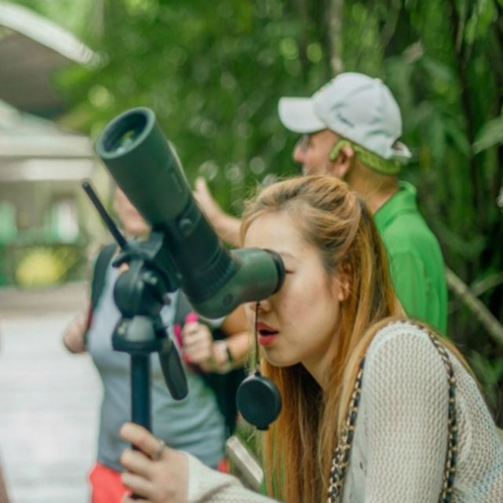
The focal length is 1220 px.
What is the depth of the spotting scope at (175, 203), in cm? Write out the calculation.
Opposite edges: (107, 124), (259, 301)
Physical size ~ 28.9 cm
Size in pixels = sqrt((259 - 107)**2 + (301 - 124)**2) = 233 px
Depth = focal length * physical size / size in pixels = 1220 * 28.9 / 233 = 151.3 cm
